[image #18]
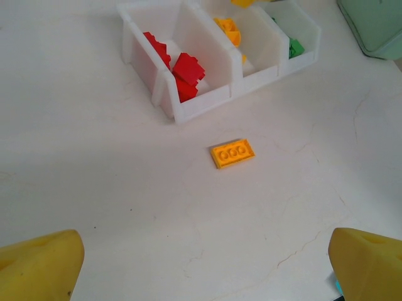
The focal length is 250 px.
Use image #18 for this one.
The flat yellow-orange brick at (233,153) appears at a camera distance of 14.6 inches.
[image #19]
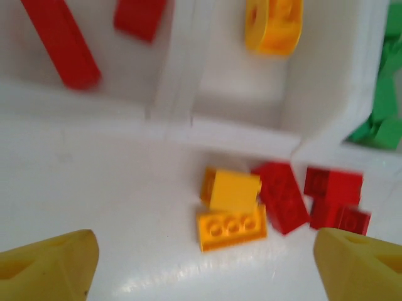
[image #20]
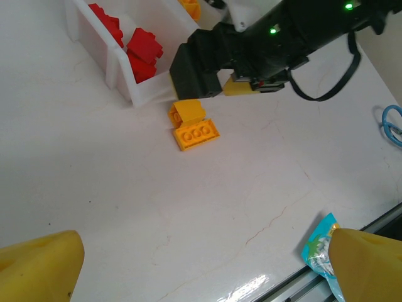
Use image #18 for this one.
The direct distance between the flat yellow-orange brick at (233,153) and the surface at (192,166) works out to 2.6 inches.
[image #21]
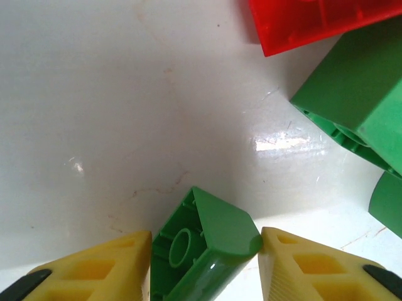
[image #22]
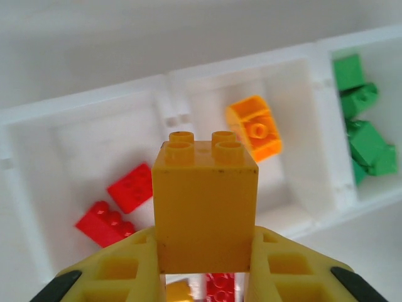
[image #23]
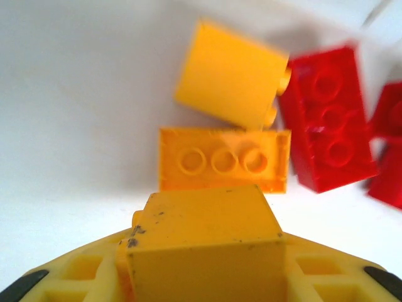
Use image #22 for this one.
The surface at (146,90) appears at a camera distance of 6.9 inches.
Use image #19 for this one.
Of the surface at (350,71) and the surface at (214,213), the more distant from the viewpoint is the surface at (214,213).
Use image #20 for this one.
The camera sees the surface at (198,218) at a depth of 12.6 inches.
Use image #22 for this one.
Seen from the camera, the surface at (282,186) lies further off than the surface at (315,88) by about 3.0 inches.
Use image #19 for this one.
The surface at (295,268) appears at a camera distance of 9.9 inches.
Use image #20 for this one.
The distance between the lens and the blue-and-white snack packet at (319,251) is 14.1 inches.
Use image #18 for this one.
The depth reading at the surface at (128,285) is 10.5 inches.
